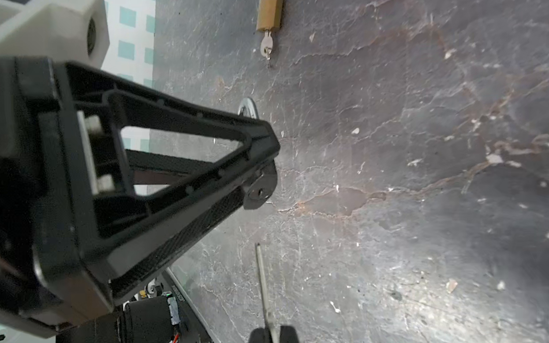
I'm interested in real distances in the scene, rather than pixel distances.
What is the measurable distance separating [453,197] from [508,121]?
0.035 meters

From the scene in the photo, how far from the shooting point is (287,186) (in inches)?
8.99

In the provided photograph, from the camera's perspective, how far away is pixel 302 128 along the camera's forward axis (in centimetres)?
21.6

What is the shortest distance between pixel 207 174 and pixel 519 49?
0.415ft

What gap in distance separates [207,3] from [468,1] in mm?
304

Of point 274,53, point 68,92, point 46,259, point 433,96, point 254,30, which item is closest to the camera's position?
point 46,259

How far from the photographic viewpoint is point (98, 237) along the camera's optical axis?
0.246 ft

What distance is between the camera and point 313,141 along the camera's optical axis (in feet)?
0.675

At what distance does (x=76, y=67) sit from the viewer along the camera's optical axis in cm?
9.9

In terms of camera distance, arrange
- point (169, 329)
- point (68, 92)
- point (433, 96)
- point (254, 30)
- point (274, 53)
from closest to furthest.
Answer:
point (68, 92), point (433, 96), point (274, 53), point (254, 30), point (169, 329)

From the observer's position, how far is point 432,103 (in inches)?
5.53

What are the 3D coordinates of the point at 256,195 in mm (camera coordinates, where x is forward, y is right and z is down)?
(141, -9, 11)

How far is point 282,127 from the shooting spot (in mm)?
234

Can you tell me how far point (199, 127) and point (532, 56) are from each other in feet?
0.423

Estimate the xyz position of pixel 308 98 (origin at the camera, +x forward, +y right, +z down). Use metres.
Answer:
(0.211, 0.024, -0.048)

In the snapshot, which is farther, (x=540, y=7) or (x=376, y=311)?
(x=376, y=311)

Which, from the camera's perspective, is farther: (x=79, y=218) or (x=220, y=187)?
(x=220, y=187)

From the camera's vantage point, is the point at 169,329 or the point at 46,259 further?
the point at 169,329

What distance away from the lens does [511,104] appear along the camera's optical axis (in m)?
0.116

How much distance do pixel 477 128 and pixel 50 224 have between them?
15.3cm

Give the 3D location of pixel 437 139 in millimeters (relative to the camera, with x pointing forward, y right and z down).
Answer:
(138, 76, -14)

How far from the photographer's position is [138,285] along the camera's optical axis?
118mm

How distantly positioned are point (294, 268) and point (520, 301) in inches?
5.30
